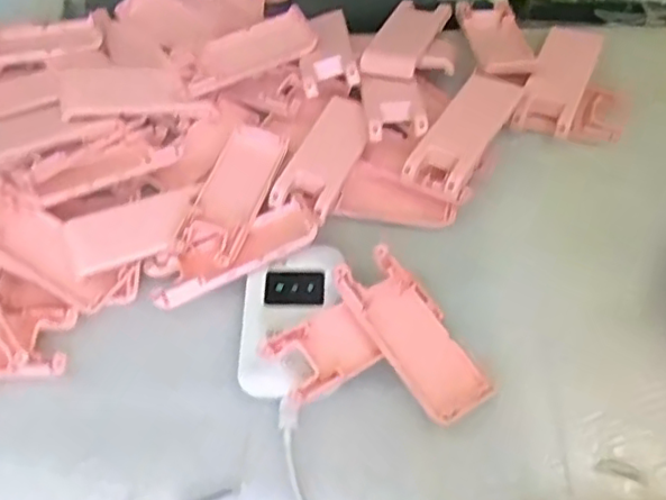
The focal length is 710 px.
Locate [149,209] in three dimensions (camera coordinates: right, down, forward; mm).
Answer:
(-114, -25, 440)

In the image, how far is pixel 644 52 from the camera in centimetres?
50.5

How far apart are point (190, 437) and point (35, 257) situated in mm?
144

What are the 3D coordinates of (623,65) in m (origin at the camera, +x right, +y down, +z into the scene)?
(0.203, -0.128, 0.493)

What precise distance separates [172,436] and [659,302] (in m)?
0.28

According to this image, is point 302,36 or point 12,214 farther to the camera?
point 302,36

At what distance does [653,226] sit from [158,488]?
13.08 inches

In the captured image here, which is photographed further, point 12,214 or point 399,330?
point 12,214

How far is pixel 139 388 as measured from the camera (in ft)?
1.29

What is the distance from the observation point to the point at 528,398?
1.231 ft

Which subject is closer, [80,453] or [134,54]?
[80,453]

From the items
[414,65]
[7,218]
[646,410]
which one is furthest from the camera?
[414,65]

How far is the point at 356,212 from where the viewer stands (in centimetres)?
45.2

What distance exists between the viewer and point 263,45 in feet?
1.65

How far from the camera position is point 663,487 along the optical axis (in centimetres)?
35.6

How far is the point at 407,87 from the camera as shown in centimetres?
47.0

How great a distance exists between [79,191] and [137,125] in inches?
2.95

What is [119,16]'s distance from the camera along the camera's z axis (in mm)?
533

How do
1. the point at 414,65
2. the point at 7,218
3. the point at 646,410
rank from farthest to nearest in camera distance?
the point at 414,65, the point at 7,218, the point at 646,410

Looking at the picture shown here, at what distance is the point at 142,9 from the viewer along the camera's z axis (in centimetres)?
53.3

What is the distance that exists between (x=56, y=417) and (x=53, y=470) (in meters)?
0.03

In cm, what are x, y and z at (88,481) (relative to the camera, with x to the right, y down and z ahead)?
(-12.7, 12.0, 36.8)

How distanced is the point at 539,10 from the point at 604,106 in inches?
4.94
